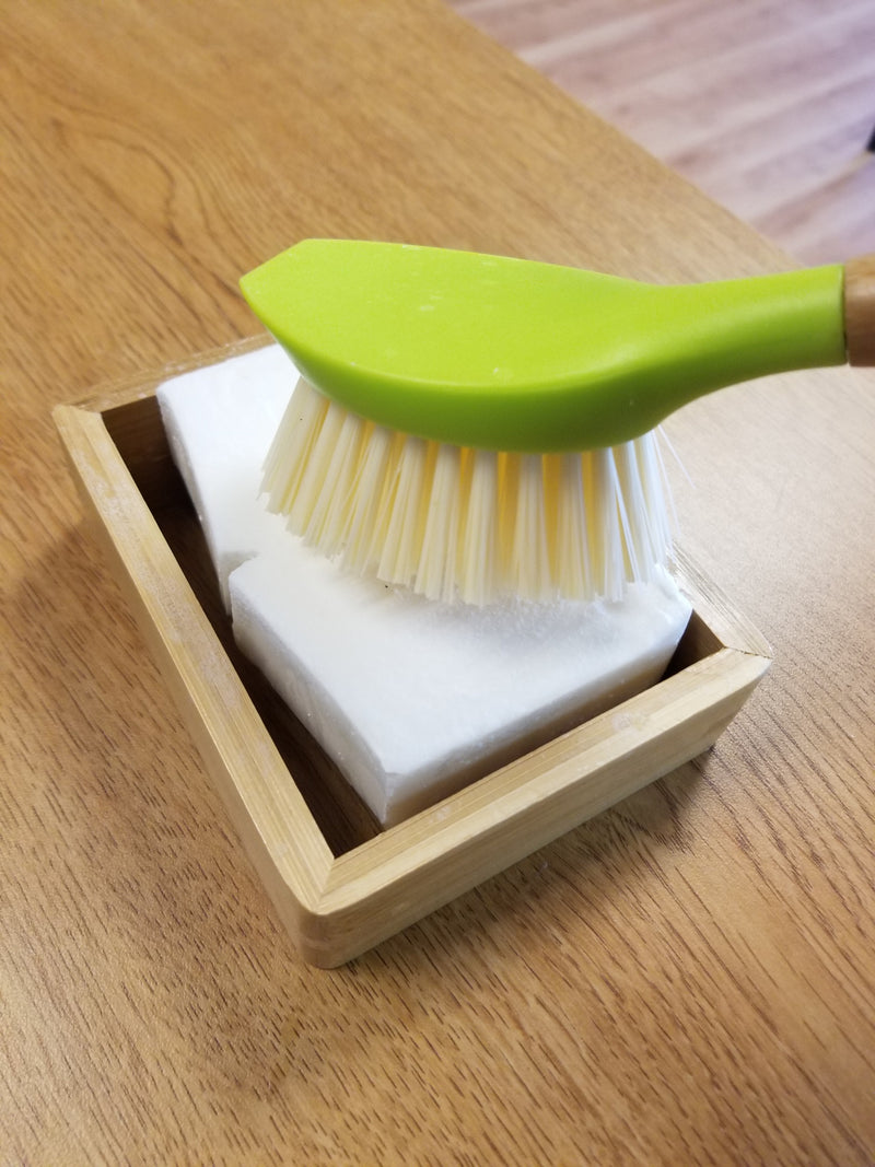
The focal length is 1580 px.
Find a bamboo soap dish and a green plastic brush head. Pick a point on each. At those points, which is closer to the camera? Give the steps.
Bamboo soap dish: at (294, 772), depth ≈ 32.4 cm
Green plastic brush head: at (529, 342), depth ≈ 27.2 cm
Compare the depths: 27.2 < 32.4
Closer: green plastic brush head
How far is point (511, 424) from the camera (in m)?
0.271
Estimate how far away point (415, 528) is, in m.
0.294
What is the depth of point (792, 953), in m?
0.308
